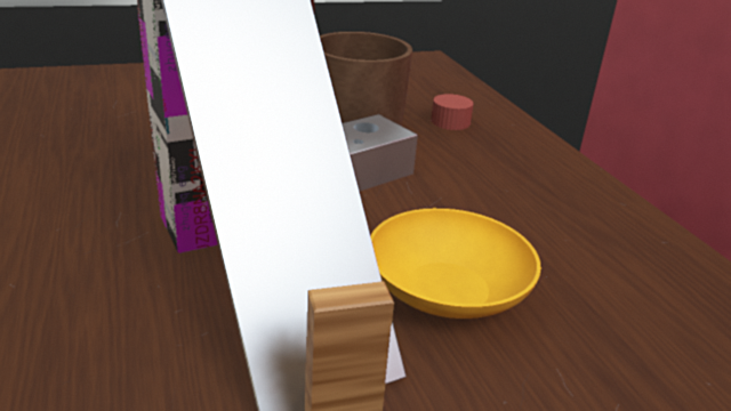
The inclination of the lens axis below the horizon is 30°.
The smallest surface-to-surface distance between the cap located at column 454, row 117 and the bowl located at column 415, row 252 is 177 millimeters.
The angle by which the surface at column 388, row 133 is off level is 0°.
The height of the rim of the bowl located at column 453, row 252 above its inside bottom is 22 millimeters.
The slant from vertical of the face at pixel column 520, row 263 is 38°.
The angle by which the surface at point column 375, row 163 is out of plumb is 0°.
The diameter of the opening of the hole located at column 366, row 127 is 18 millimeters.
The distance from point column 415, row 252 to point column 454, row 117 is 201 millimeters.
